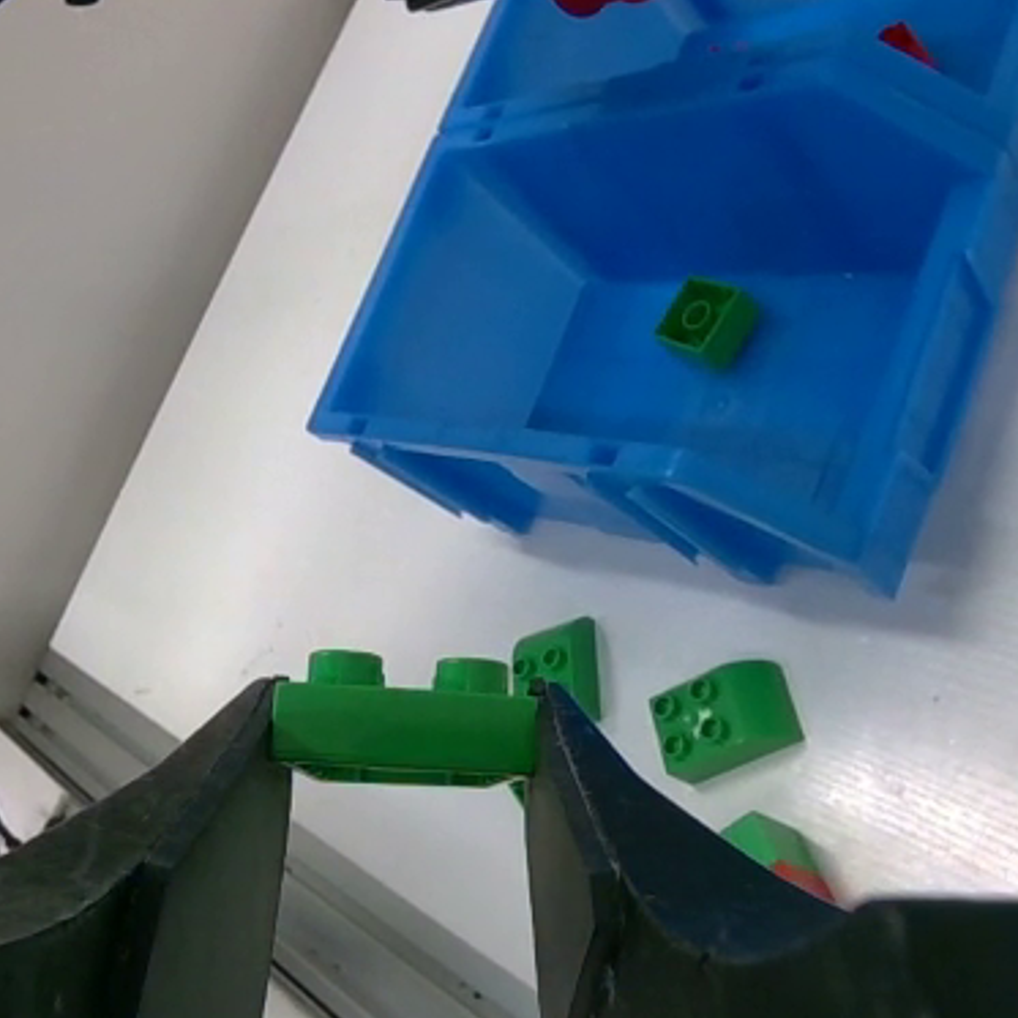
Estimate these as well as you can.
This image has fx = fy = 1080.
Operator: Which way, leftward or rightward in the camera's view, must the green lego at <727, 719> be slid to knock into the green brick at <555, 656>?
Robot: leftward
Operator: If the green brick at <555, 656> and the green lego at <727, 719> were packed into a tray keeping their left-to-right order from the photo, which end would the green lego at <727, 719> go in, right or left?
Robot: right
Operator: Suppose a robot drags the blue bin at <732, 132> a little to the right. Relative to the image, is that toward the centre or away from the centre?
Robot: away from the centre
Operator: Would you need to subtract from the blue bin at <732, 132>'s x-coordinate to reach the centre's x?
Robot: yes
